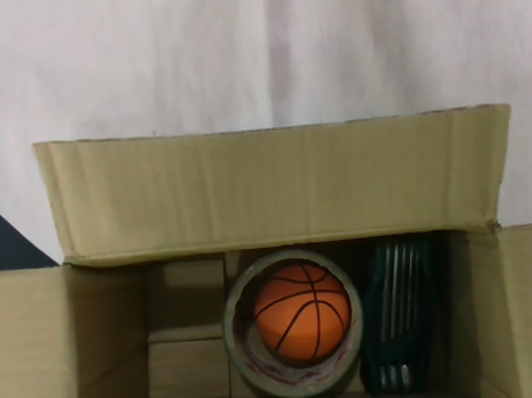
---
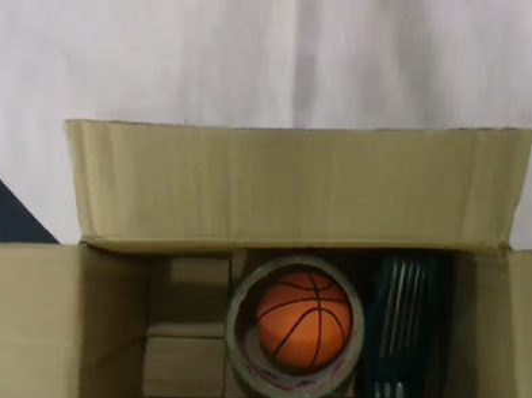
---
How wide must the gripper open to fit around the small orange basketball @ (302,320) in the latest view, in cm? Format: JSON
{"result_cm": 6.2}
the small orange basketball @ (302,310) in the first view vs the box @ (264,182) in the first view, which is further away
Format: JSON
{"result": "small orange basketball"}
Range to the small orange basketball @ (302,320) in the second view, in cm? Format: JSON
{"result_cm": 36.5}
